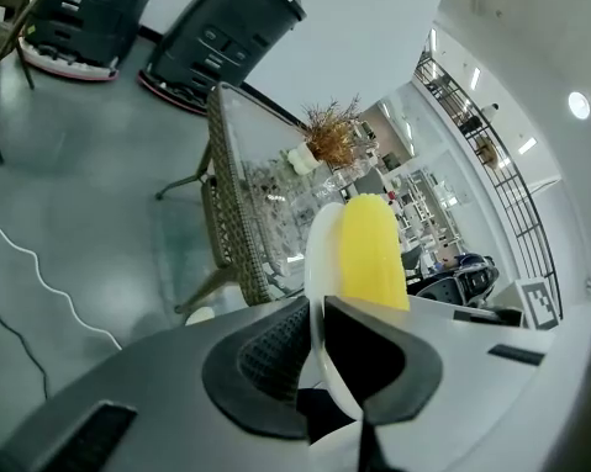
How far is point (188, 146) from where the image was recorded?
3.355 ft

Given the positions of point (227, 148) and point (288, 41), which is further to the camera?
point (288, 41)

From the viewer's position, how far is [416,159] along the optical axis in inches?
152.37

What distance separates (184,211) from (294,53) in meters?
1.876

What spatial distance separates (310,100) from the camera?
6.921 feet

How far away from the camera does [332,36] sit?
1242 mm

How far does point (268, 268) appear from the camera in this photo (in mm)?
356

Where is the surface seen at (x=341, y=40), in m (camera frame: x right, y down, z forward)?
(0.445, -2.086, 1.299)

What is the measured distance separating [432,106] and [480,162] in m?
1.861

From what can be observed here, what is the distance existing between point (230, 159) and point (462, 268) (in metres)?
2.040

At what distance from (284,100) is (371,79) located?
1.393 m

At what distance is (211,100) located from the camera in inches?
16.64

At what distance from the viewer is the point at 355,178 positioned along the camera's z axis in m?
0.684

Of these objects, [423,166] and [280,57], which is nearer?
[280,57]

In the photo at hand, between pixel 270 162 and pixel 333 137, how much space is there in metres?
0.193

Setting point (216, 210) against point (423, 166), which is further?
point (423, 166)

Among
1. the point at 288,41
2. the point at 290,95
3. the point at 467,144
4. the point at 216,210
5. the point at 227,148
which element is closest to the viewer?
the point at 227,148

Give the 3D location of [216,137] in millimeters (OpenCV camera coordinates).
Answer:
(-197, -233, 399)

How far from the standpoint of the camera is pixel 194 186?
3.257 feet

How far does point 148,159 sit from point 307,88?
2052 mm

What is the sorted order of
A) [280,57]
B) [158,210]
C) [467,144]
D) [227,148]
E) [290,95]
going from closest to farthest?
[227,148] < [158,210] < [280,57] < [290,95] < [467,144]

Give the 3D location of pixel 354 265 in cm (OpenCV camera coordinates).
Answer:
(4.0, 2.1, 12.3)

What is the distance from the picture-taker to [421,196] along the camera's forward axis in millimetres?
4115
